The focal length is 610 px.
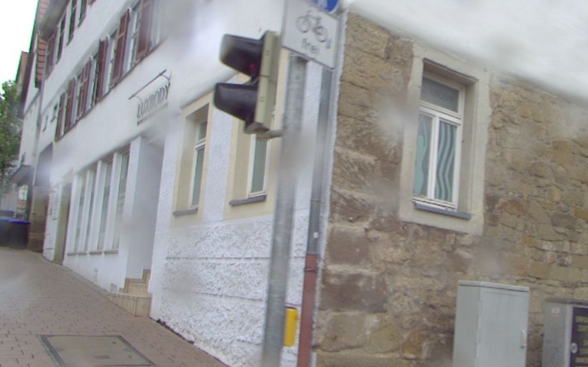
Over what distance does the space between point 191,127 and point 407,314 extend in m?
5.01

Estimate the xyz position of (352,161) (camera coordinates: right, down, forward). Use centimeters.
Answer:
(56, -20, 577)

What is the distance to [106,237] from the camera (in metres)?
13.1

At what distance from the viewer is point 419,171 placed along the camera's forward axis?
648 centimetres

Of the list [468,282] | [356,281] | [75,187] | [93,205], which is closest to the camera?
[356,281]

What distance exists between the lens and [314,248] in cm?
549

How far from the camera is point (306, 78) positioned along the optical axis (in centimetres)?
350

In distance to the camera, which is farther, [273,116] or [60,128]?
[60,128]

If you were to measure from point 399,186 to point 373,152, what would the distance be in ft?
1.54

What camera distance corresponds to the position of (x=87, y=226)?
51.0 feet

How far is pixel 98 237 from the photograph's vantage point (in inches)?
561

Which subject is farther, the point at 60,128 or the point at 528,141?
the point at 60,128

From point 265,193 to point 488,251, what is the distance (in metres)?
2.65

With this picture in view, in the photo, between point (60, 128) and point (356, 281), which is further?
point (60, 128)

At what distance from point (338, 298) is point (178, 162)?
15.8 feet

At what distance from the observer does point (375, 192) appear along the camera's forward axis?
5888 mm

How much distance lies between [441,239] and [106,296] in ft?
25.0

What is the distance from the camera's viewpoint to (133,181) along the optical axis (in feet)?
38.4

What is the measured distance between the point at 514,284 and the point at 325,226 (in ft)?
8.87

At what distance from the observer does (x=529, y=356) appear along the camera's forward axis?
6145 mm

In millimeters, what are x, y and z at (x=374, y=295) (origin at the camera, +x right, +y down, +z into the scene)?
(777, 1032, 5766)

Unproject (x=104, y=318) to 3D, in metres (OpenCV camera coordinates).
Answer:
(-2.82, 1.96, 9.21)

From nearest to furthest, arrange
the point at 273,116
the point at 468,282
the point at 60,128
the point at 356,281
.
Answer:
the point at 273,116, the point at 356,281, the point at 468,282, the point at 60,128
